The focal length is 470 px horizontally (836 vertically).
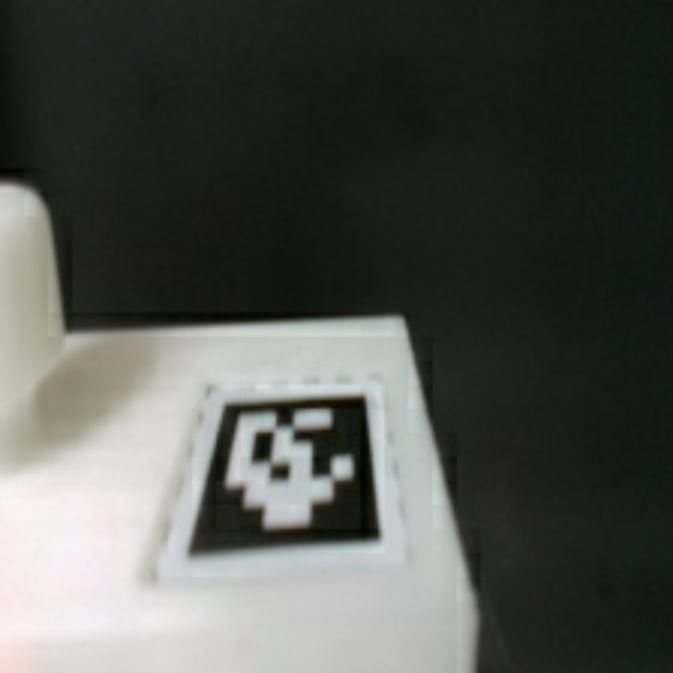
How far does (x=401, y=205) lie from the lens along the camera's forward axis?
0.418 ft

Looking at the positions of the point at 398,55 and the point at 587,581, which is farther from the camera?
the point at 587,581

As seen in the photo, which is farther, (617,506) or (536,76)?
(617,506)

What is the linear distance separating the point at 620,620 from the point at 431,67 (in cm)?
11.9

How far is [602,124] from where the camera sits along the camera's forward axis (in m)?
0.125

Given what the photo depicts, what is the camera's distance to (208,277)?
0.130m

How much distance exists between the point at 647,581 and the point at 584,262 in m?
0.067

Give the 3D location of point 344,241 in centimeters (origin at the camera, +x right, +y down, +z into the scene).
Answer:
(0.1, -1.4, 12.9)

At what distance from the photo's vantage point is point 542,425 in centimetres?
14.1

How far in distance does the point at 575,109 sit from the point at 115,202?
121 millimetres

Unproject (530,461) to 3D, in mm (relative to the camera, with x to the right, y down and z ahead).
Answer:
(57, 22, 144)

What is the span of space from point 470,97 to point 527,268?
3.2 centimetres

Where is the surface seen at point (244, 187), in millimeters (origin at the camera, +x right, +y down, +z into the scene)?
(-25, -21, 125)

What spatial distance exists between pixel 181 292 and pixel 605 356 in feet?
0.396

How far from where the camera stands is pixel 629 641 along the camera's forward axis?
157mm

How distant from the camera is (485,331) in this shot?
0.135 m

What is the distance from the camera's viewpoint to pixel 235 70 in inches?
4.71

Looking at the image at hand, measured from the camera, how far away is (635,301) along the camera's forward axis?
0.134m

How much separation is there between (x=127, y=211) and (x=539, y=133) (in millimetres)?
109

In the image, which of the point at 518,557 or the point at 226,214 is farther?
the point at 518,557

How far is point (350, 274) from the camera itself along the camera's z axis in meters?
0.131
